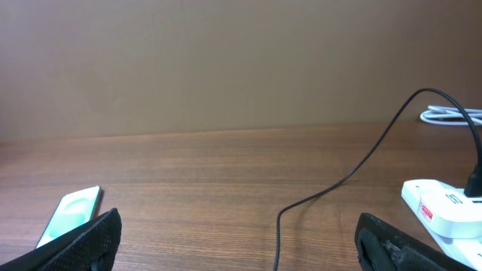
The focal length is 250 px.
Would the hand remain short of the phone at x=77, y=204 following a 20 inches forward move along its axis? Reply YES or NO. NO
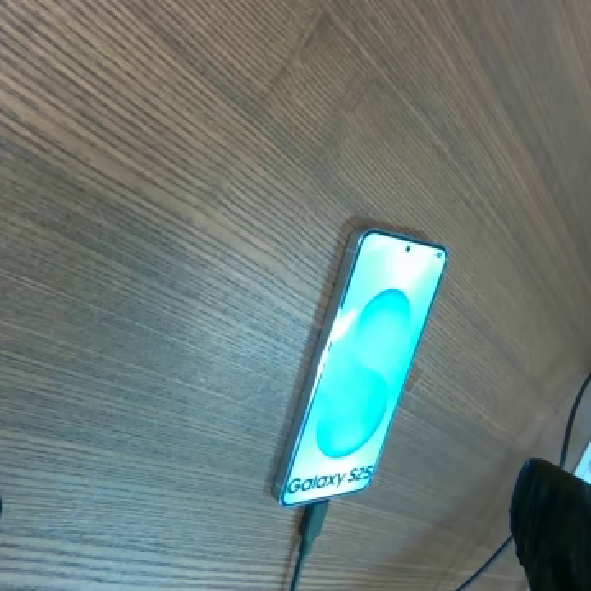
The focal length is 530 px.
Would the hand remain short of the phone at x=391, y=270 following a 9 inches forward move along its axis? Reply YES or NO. NO
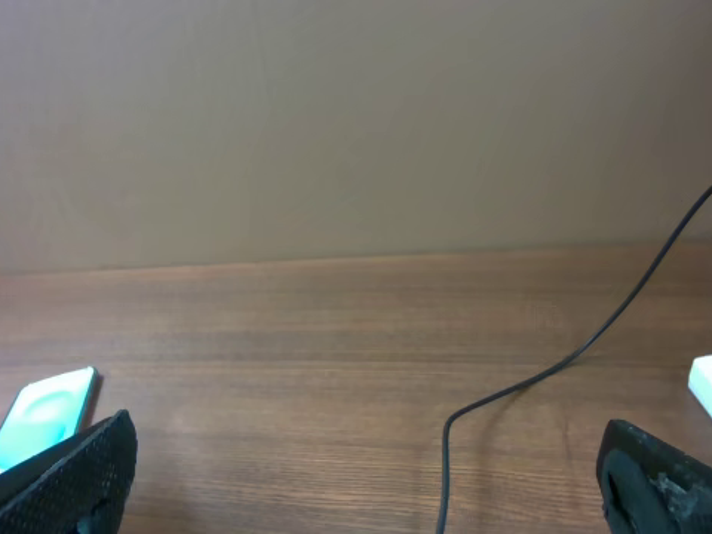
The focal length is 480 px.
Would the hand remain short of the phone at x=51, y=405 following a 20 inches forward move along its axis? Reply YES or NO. NO
